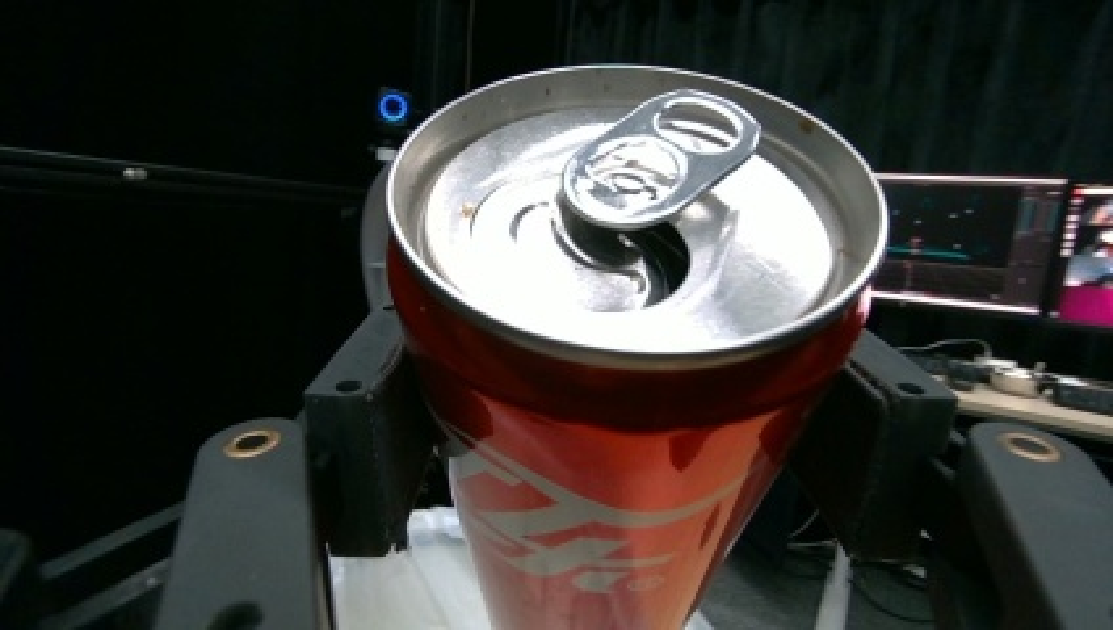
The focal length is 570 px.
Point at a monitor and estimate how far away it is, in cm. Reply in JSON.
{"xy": [972, 250], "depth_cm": 150.7}
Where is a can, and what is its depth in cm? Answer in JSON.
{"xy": [636, 250], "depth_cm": 7.8}
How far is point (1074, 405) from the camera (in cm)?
123.6
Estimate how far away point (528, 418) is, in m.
0.064
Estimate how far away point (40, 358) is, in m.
0.737
